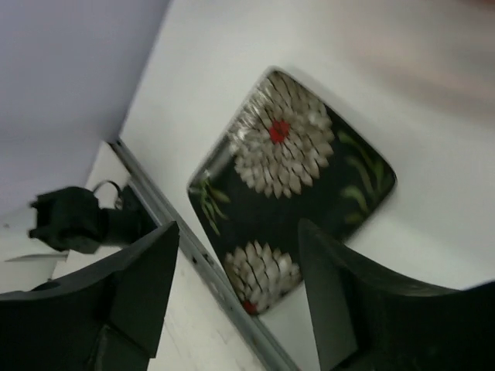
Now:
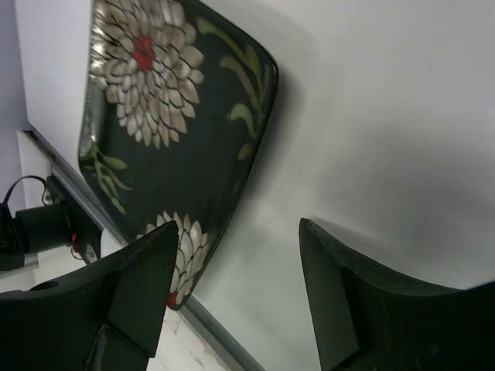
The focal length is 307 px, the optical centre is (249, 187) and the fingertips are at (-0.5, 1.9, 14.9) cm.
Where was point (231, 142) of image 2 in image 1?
[340, 209]
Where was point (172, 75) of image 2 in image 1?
[300, 154]
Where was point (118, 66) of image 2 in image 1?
[252, 134]
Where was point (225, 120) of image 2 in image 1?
[338, 194]
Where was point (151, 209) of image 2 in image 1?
[245, 236]
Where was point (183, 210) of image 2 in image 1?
[277, 244]
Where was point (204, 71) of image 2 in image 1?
[330, 161]
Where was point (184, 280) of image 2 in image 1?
[267, 295]
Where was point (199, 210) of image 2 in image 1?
[292, 246]
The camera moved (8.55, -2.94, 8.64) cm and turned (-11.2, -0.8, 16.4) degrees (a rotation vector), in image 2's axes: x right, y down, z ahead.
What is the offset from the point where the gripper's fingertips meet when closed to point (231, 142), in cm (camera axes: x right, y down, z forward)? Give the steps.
In image 1: (340, 209)
Lens distortion: small
Corrected for the turn = (340, 209) rotated by (11.2, 0.8, -16.4) degrees = (340, 122)
Shift in x = 340 − 231 = 109 px
Pixels from centre = 340 − 249 = 91 px
Depth = (focal length × move right − pixels from centre × move ahead) ÷ shift = (307 × 8.55 − 91 × 8.64) ÷ 109 = (2624.85 − 786.24) ÷ 109 = 1838.61 ÷ 109 = 16.9 cm
Right of the camera = (x − centre x) × depth ÷ focal length = (231 − 249) × 16.9 ÷ 307 = -1.0 cm
Down from the camera = (y − centre y) × depth ÷ focal length = (142 − 187) × 16.9 ÷ 307 = -2.5 cm
From the fingertips = (right, down, depth) − fingertips = (-1.0, -2.5, 16.9) − (-0.5, 1.9, 14.9) = (-0.5, -4.4, 2.0) cm
Between the fingers? no
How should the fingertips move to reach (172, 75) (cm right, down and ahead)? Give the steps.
In image 1: (300, 154)
Lens distortion: small
Corrected for the turn = (300, 154) rotated by (11.2, 0.8, -16.4) degrees = (286, 77)
Shift in x = 286 − 172 = 114 px
Pixels from centre = 286 − 249 = 37 px
Depth = (focal length × move right − pixels from centre × move ahead) ÷ shift = (307 × 8.55 − 37 × 8.64) ÷ 114 = (2624.85 − 319.68) ÷ 114 = 2305.17 ÷ 114 = 20.2 cm
Right of the camera = (x − centre x) × depth ÷ focal length = (172 − 249) × 20.2 ÷ 307 = -5.1 cm
Down from the camera = (y − centre y) × depth ÷ focal length = (75 − 187) × 20.2 ÷ 307 = -7.4 cm
From the fingertips = (right, down, depth) − fingertips = (-5.1, -7.4, 20.2) − (-0.5, 1.9, 14.9) = (-4.6, -9.3, 5.3) cm
Between the fingers? no
